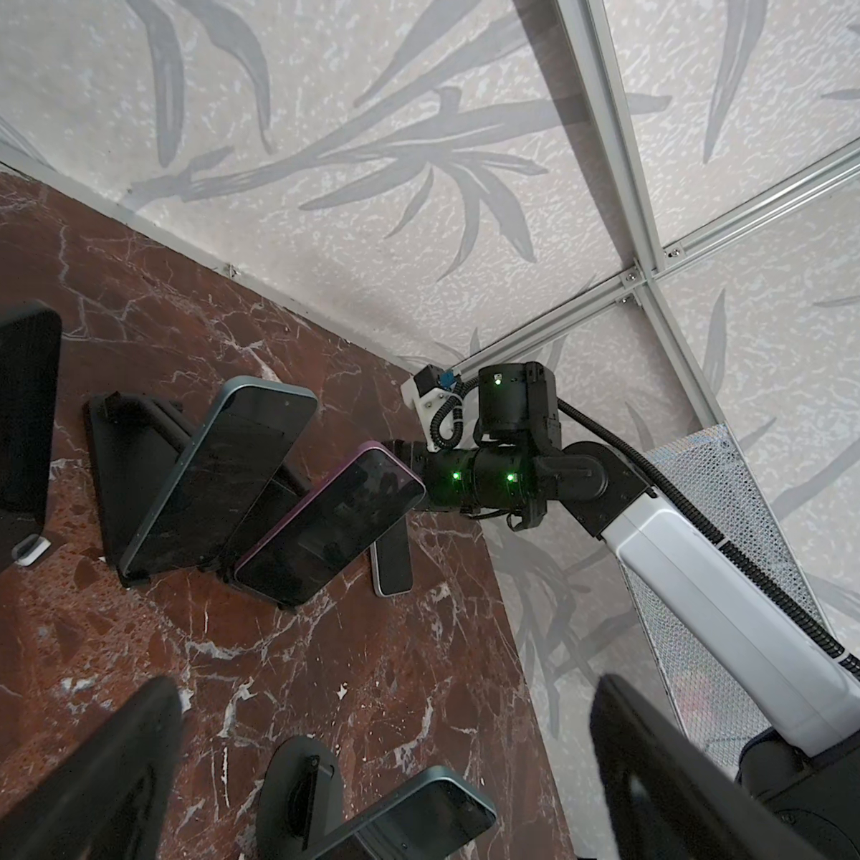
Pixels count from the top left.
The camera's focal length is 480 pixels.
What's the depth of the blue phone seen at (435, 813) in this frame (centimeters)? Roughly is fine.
29 cm
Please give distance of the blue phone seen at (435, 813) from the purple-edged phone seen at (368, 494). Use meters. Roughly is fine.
0.19 m
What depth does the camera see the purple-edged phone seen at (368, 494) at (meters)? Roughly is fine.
0.35 m
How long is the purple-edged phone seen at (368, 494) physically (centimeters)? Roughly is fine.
15 cm
